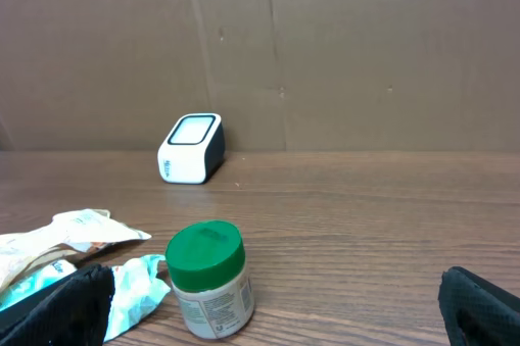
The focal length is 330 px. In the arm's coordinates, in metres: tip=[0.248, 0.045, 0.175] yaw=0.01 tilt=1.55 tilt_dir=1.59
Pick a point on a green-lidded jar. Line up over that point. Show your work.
Green-lidded jar: pixel (205, 252)
Going straight down, the gripper lands: below the image
Gap right in the image ≈ -0.076 m
Gap up in the image ≈ 0.142 m
Image right, in the arm's axes = (cos(yaw), sin(yaw)) = (cos(0.01), sin(0.01)) = (1.000, 0.010)
Image up, in the arm's axes = (-sin(yaw), cos(yaw)) = (-0.010, 1.000)
Move = gap right × image right + gap up × image up = -0.076 × (1.000, 0.010) + 0.142 × (-0.010, 1.000) = (-0.077, 0.141) m
Target = tip + move = (0.248, 0.045) + (-0.077, 0.141) = (0.171, 0.186) m
Distance to move = √((-0.077)² + 0.141²) = 0.161 m
Already lined up (within 0.02 m)? 0.161 ≥ 0.02, so no
